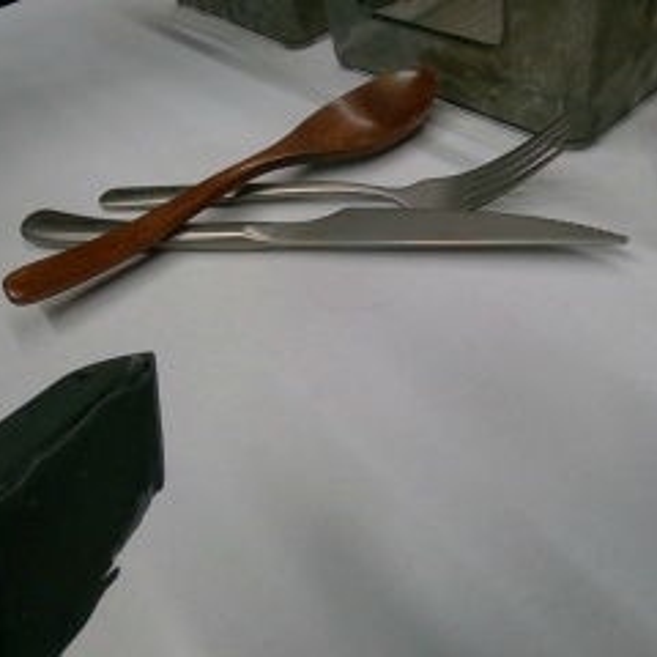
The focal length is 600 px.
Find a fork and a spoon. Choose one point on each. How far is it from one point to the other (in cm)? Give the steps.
Fork: at (466, 190), depth ≈ 21.2 cm
Spoon: at (365, 121), depth ≈ 23.4 cm
Offset across the image ≈ 4.9 cm
Depth offset = 23.4 - 21.2 = 2.2 cm
Straight-line distance = sqrt(offset across the image^2 + depth offset^2) = sqrt(4.9^2 + 2.2^2) = 5.4 cm
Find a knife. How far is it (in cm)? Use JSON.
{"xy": [359, 225], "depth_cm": 20.7}
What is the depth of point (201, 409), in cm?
17.1
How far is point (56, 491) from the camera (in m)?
0.058
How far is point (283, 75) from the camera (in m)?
0.305
